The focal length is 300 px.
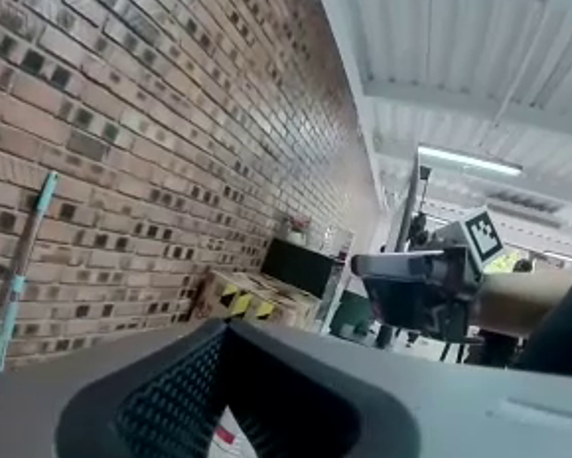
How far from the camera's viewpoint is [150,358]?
81 mm

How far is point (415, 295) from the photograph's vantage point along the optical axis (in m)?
0.359

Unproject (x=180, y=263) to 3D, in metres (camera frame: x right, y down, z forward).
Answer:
(-0.416, 0.148, 1.150)

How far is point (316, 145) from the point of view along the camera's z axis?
210.1 centimetres

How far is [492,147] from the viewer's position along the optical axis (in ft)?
11.290

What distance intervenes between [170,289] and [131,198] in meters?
0.472

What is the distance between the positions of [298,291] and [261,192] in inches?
23.76

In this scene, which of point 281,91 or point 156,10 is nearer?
point 156,10

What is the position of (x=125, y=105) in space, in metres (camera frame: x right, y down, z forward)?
(-0.432, -0.329, 0.680)

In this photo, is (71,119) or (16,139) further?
(71,119)

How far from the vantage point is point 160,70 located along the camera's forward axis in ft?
2.419

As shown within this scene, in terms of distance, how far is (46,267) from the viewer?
2.068ft

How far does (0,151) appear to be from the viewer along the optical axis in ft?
1.428

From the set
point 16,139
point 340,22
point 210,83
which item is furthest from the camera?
point 340,22

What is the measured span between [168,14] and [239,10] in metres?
0.373

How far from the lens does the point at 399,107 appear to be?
341.8cm

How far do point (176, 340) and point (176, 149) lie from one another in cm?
93.2

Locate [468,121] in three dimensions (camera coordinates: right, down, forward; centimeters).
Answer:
(216.3, -115.1, 315.5)

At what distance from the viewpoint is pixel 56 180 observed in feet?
1.898

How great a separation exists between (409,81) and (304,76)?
1.869 m

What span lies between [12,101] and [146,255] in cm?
65.5

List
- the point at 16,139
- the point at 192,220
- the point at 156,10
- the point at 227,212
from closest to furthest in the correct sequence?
the point at 16,139 < the point at 156,10 < the point at 192,220 < the point at 227,212
